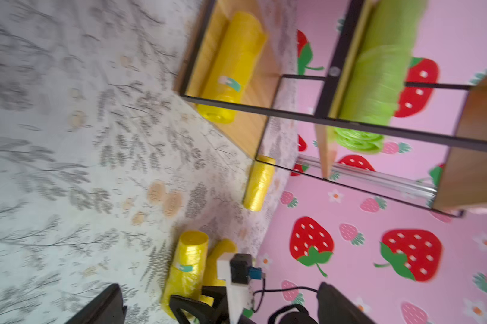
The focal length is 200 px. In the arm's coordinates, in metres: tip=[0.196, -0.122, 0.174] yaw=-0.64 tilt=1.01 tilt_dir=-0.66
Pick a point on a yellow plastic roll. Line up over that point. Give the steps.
Yellow plastic roll: pixel (190, 259)
Where the gripper would land: (62, 189)
Error right in the picture ~ 0.101 m
Error up in the picture ~ -0.152 m
Picture right, in the arm's axes = (cos(yaw), sin(yaw)) = (cos(-0.64), sin(-0.64)) = (0.802, -0.597)
Picture up, in the arm's axes = (-sin(yaw), cos(yaw)) = (0.597, 0.802)
Move = error right * picture right + error up * picture up = 0.101 * (0.802, -0.597) + (-0.152) * (0.597, 0.802) = (-0.010, -0.182) m
New position = tip + move = (0.196, -0.122) + (-0.010, -0.182) = (0.186, -0.304) m
Length of the move = sqrt((-0.010)**2 + (-0.182)**2) = 0.182 m
Lined up before the move (within 0.02 m)? 0.182 >= 0.02, so no
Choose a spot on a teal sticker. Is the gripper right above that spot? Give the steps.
Teal sticker: pixel (226, 81)
Where the gripper would land: (62, 189)
Error right in the picture ~ 0.178 m
Error up in the picture ~ 0.070 m
Picture right, in the arm's axes = (cos(yaw), sin(yaw)) = (cos(-0.64), sin(-0.64)) = (0.802, -0.597)
Picture up, in the arm's axes = (-sin(yaw), cos(yaw)) = (0.597, 0.802)
Move = error right * picture right + error up * picture up = 0.178 * (0.802, -0.597) + 0.070 * (0.597, 0.802) = (0.185, -0.050) m
New position = tip + move = (0.196, -0.122) + (0.185, -0.050) = (0.381, -0.172) m
Length of the move = sqrt(0.185**2 + (-0.050)**2) = 0.192 m
Lined up (within 0.02 m)? 0.192 >= 0.02, so no
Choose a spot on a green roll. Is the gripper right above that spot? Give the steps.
Green roll: pixel (384, 53)
Where the gripper would land: (62, 189)
Error right in the picture ~ 0.219 m
Error up in the picture ~ 0.097 m
Picture right, in the arm's axes = (cos(yaw), sin(yaw)) = (cos(-0.64), sin(-0.64)) = (0.802, -0.597)
Picture up, in the arm's axes = (-sin(yaw), cos(yaw)) = (0.597, 0.802)
Move = error right * picture right + error up * picture up = 0.219 * (0.802, -0.597) + 0.097 * (0.597, 0.802) = (0.234, -0.053) m
New position = tip + move = (0.196, -0.122) + (0.234, -0.053) = (0.430, -0.175) m
Length of the move = sqrt(0.234**2 + (-0.053)**2) = 0.240 m
Lined up (within 0.02 m)? 0.240 >= 0.02, so no
